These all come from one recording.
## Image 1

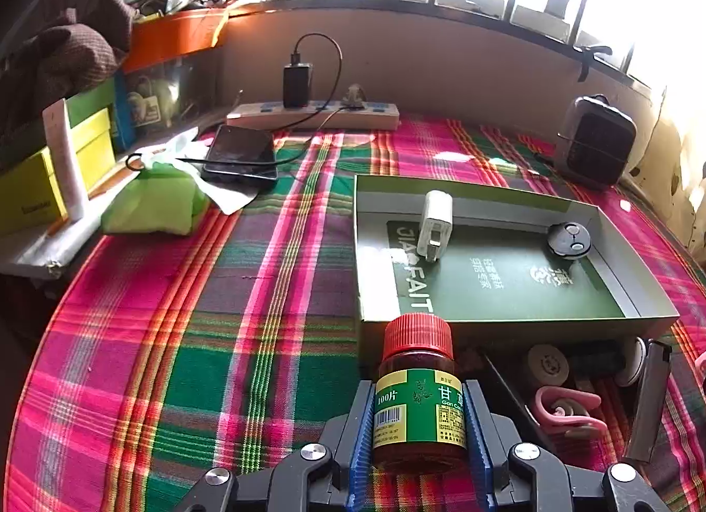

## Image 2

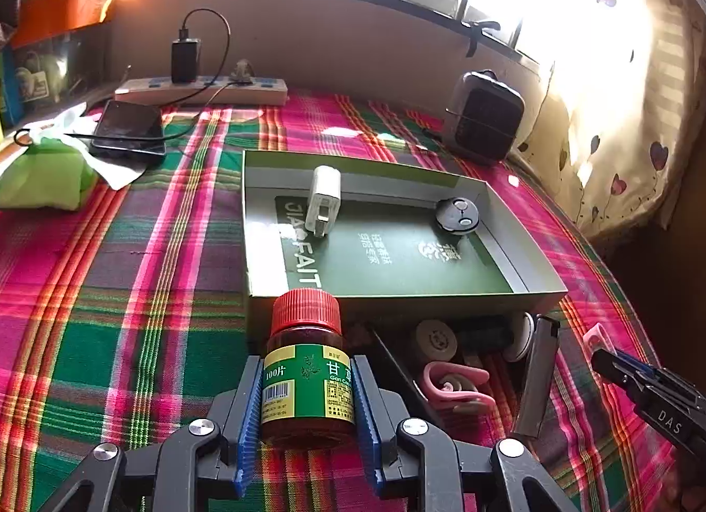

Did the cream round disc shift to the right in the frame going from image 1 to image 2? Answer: No
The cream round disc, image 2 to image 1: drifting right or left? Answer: Right
